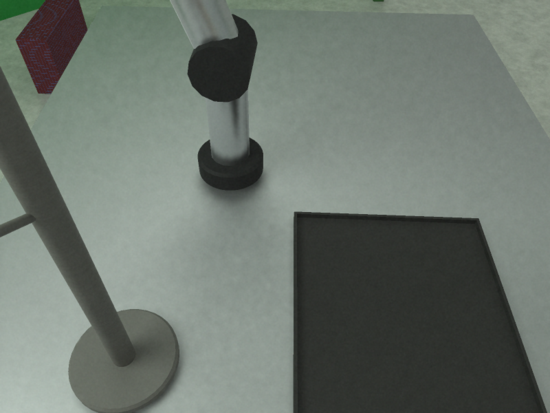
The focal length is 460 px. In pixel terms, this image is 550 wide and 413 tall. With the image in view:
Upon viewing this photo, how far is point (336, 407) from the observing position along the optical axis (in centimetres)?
48.6

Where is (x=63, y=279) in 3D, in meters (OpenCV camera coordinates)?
(-0.272, 0.094, 0.588)

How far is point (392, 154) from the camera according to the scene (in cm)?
76.4

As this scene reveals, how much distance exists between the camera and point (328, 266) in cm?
60.7

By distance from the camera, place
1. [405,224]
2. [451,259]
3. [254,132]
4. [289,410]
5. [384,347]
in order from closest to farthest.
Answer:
[289,410]
[384,347]
[451,259]
[405,224]
[254,132]

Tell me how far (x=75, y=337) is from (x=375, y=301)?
1.193 ft

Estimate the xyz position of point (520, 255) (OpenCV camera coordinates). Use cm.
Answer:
(33.8, 6.8, 62.9)

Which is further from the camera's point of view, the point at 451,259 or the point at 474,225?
the point at 474,225

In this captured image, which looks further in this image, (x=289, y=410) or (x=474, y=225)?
(x=474, y=225)

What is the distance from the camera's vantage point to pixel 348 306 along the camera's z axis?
0.57 m

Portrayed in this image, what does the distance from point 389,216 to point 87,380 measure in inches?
17.21

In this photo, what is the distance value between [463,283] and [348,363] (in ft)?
0.64

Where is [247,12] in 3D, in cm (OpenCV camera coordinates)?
(-6.7, -46.6, 109.6)

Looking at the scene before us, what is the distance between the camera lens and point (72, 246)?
13.60 inches

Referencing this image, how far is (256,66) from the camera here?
93.6cm

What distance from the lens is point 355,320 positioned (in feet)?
1.82

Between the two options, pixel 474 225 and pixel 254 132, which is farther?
pixel 254 132

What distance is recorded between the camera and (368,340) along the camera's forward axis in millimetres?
538

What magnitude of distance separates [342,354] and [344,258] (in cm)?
13.6

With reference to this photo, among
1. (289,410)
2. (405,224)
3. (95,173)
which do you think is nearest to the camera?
(289,410)

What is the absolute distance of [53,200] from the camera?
0.31m

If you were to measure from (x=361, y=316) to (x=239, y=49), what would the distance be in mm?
355

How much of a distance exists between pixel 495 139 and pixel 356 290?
1.367 ft
